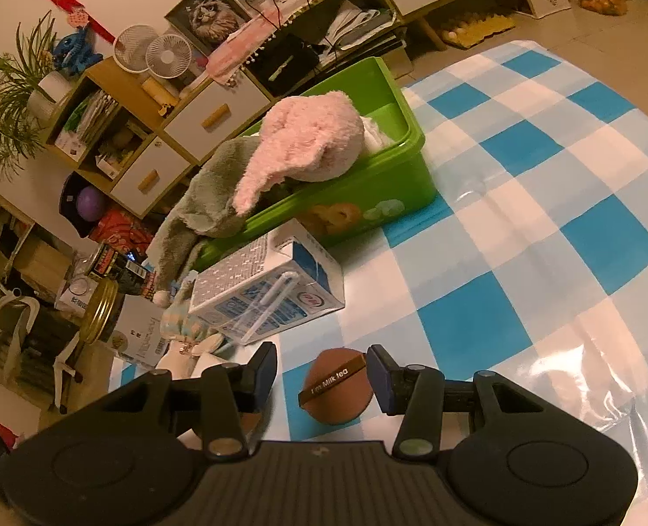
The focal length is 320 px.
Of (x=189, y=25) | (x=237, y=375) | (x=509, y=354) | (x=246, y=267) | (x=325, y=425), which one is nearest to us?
(x=237, y=375)

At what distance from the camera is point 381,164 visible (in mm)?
199

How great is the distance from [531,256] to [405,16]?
106.5cm

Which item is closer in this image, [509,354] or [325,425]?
[509,354]

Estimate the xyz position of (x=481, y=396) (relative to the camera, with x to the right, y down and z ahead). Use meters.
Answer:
(0.041, 0.034, 0.071)

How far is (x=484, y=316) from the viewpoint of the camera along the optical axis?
169 millimetres

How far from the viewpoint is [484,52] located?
31.1 centimetres

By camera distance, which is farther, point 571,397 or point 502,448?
point 571,397

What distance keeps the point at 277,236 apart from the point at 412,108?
230 millimetres

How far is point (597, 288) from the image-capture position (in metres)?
0.133

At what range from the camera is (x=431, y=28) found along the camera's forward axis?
2.984ft

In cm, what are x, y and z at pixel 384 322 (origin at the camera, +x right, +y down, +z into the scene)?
(4.0, 3.9, 20.8)

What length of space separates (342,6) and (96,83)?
89.3cm

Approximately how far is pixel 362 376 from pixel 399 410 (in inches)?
3.68

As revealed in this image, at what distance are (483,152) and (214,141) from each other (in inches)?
42.18

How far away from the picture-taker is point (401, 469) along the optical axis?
0.047 metres

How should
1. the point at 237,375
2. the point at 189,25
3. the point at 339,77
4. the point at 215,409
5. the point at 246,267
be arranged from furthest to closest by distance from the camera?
the point at 189,25
the point at 339,77
the point at 246,267
the point at 237,375
the point at 215,409

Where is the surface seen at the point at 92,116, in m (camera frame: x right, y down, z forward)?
(-0.834, -0.545, 0.869)

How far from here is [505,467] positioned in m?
0.042

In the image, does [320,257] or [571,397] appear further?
[320,257]

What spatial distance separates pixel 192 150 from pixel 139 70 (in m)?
0.446

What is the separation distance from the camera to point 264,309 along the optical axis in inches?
9.16

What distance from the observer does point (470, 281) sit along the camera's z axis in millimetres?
186
